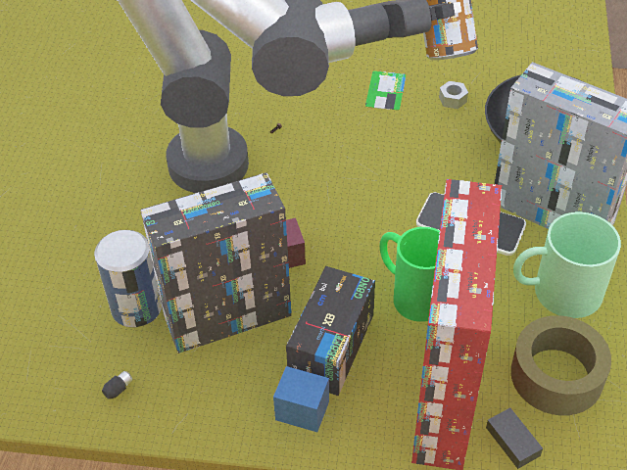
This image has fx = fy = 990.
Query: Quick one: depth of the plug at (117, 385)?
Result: 3.9 feet
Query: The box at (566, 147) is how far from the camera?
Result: 4.1 feet
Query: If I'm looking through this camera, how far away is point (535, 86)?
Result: 4.1 feet
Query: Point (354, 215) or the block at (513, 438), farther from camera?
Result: point (354, 215)
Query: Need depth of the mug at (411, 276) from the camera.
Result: 4.0 feet
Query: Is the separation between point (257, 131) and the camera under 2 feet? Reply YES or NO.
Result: NO
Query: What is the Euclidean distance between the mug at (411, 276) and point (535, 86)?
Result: 0.9 feet
